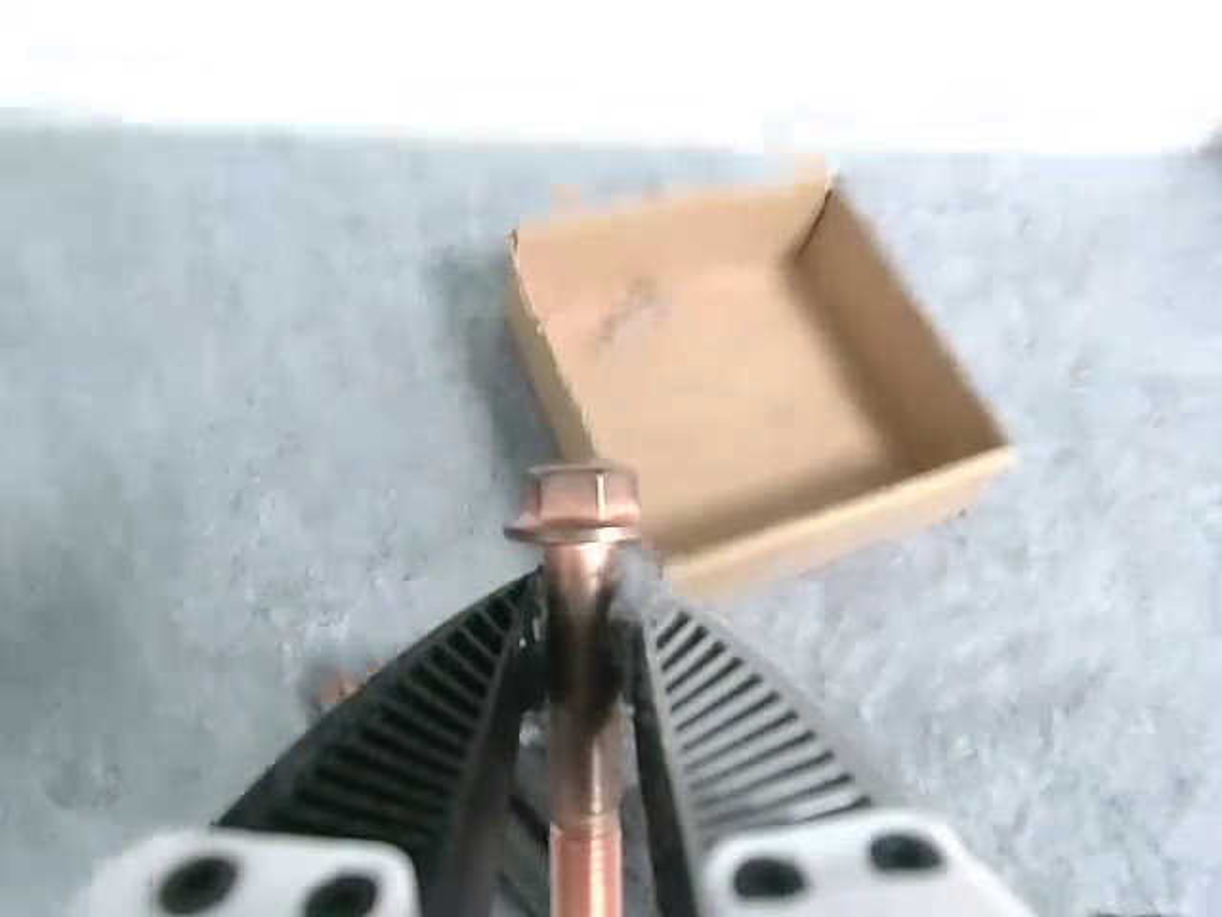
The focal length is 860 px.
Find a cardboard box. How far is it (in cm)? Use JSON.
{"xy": [728, 342], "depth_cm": 39.8}
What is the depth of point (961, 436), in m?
0.354
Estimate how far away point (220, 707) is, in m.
0.290
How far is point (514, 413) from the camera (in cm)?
36.5
